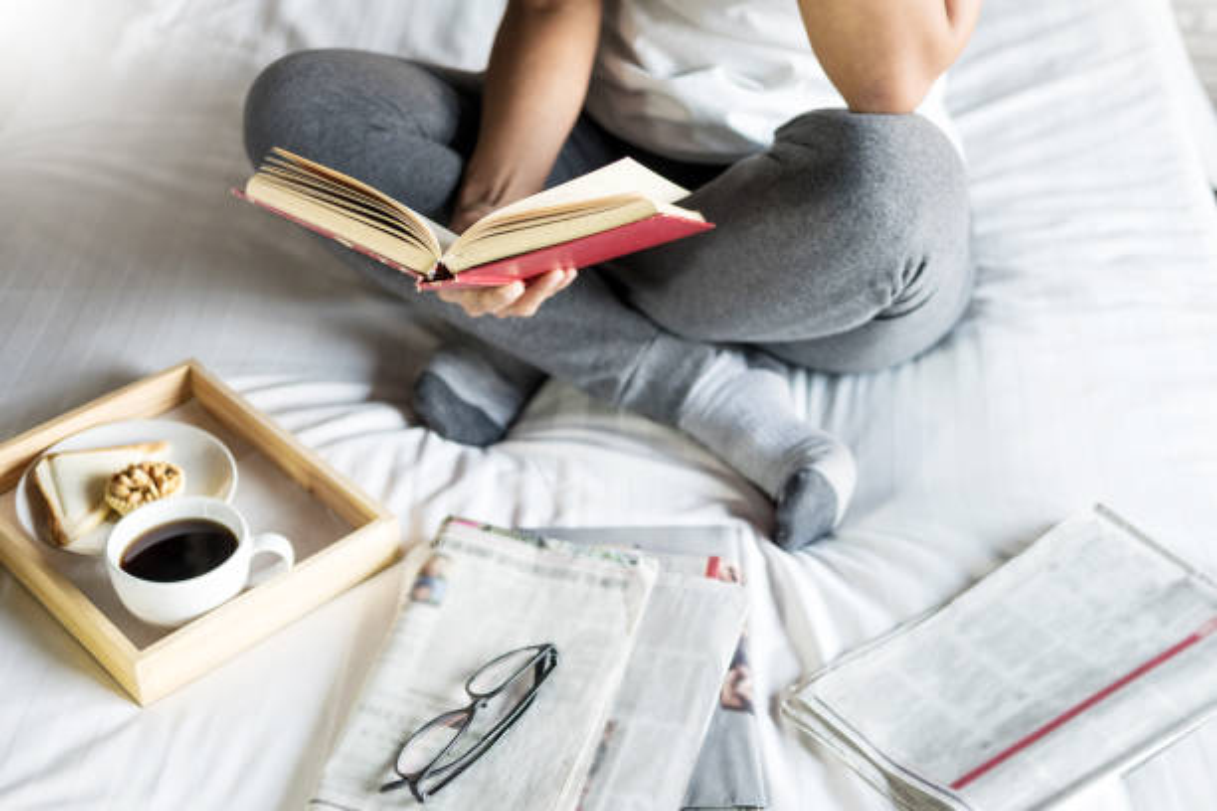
[INFO] range to the grey sock located at (772, 446): 125 centimetres.
[INFO] the grey sock located at (772, 446) → the open book located at (496, 235) length: 31 centimetres.
[INFO] direct distance the white plate located at (128, 432)–the white ceramic cup located at (195, 587): 17 centimetres.
[INFO] 3D distance between the spot at (732, 215) and the spot at (539, 454): 22 centimetres.
